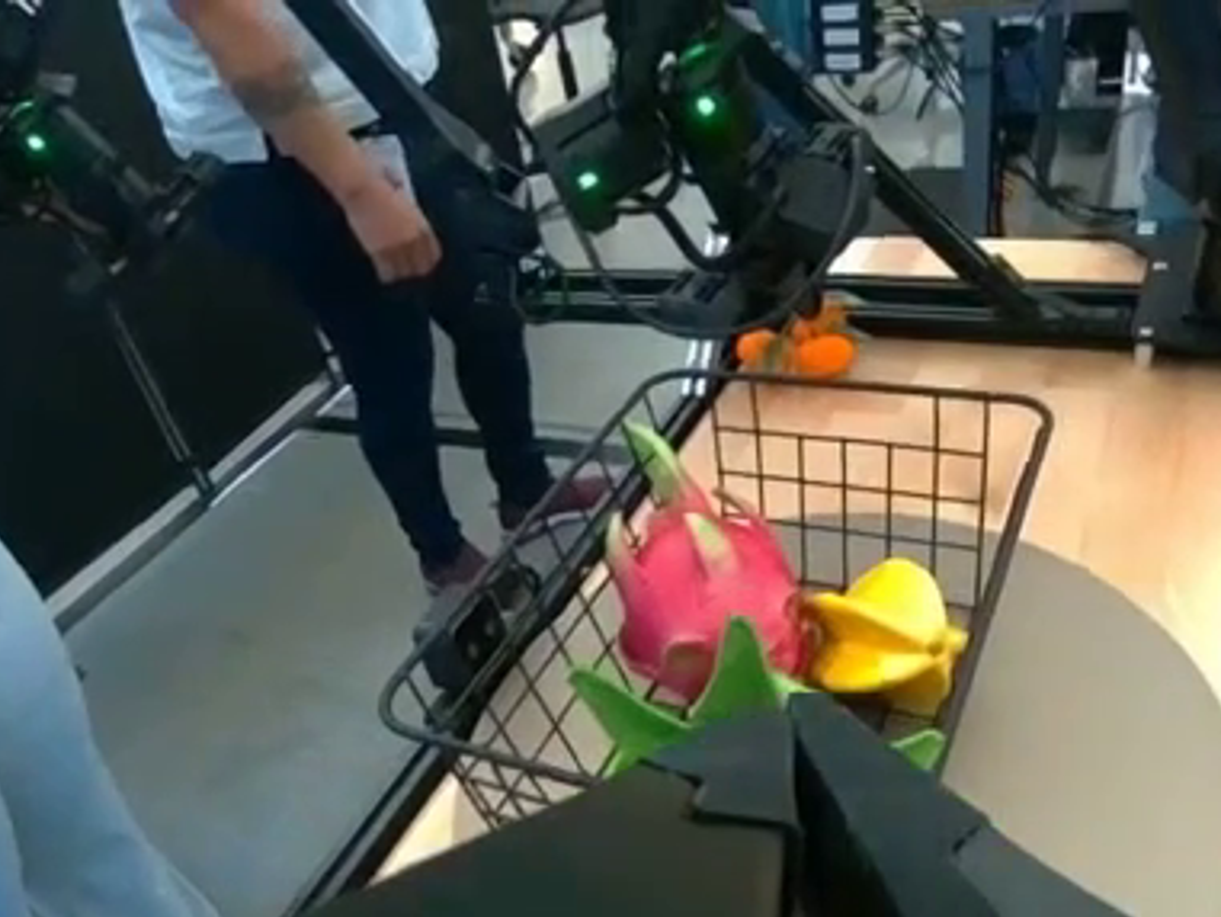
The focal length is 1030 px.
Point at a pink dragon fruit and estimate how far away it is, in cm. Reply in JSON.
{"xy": [703, 575], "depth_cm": 49.1}
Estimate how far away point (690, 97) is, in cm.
60.9
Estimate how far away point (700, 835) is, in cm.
7.2
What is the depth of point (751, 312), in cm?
71.7
